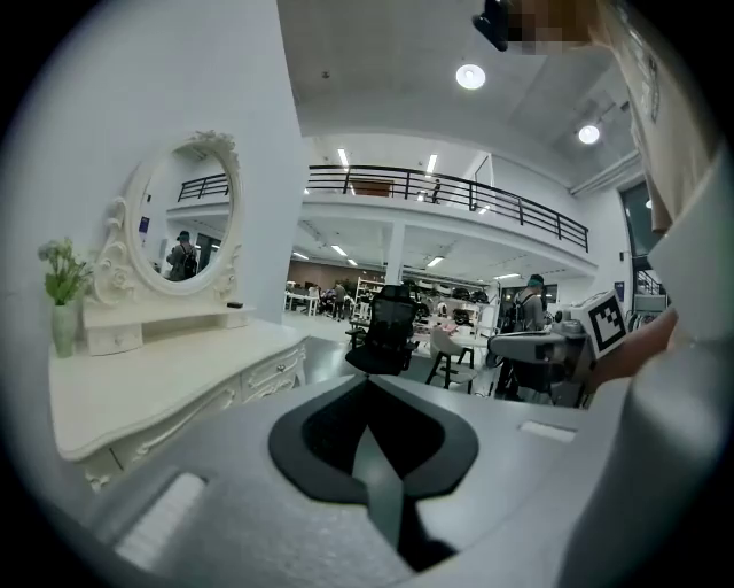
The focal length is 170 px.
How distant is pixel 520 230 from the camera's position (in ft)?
9.082

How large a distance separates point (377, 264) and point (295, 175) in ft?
14.935

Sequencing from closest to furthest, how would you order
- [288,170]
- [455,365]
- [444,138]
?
1. [288,170]
2. [455,365]
3. [444,138]

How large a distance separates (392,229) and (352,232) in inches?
50.36

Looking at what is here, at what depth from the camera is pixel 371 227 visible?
360.0 centimetres

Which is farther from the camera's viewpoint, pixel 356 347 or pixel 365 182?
pixel 365 182

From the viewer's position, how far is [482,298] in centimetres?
304.5

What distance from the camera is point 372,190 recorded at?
10.617 feet

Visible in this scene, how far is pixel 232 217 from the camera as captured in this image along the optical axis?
72.2cm

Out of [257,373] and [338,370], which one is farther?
[338,370]

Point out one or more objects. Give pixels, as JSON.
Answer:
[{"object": "table", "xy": [149, 379]}]

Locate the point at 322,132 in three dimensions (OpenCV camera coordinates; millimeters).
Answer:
(-1135, -4024, 3421)

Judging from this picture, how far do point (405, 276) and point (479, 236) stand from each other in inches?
66.77

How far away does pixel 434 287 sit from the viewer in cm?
309.4

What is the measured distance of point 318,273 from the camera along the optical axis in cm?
565.2

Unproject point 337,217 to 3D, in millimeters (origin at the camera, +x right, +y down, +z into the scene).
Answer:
(-604, -1487, 3333)

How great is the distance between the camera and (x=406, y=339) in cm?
171.5

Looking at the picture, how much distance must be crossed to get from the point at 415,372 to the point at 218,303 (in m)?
2.629
